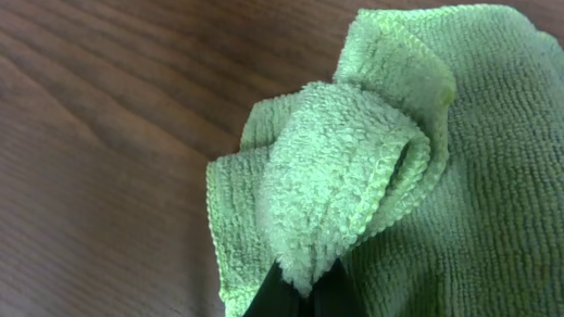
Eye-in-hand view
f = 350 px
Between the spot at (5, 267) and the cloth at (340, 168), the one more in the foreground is the cloth at (340, 168).
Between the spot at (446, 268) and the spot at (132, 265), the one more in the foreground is the spot at (446, 268).
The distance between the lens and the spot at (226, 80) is 17 centimetres.
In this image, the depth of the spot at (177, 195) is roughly 16 centimetres.
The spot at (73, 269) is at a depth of 16 centimetres.
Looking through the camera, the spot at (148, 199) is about 16 centimetres away.
